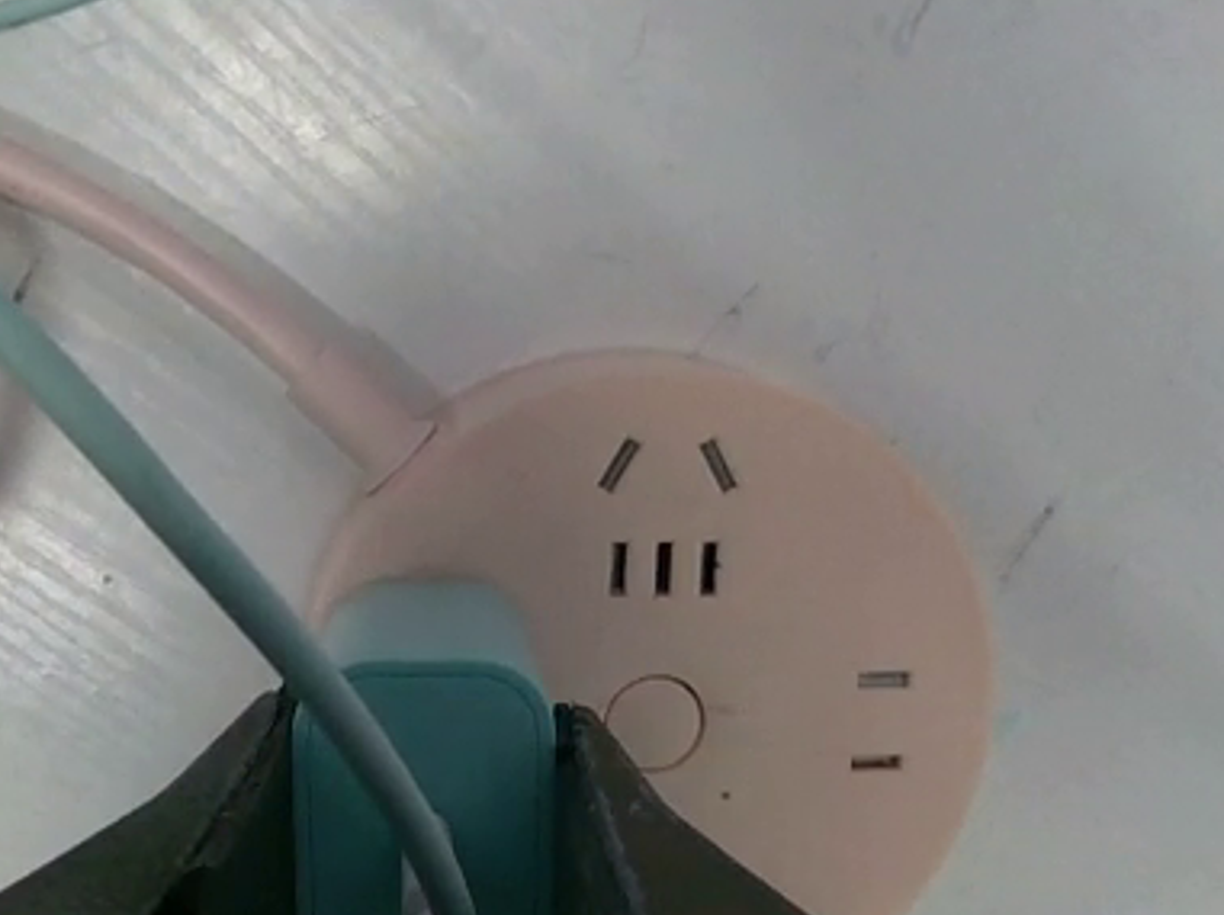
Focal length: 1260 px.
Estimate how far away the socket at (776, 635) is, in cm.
18.9
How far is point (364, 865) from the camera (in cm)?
12.9
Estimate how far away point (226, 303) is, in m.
0.167
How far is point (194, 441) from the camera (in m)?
0.181
